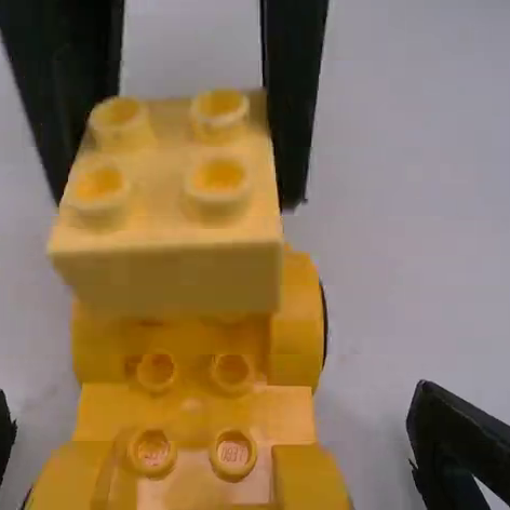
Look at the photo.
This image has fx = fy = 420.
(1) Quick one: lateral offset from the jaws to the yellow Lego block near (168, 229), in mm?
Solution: Left: 6 mm.
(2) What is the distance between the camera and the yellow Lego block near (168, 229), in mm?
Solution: 55 mm.
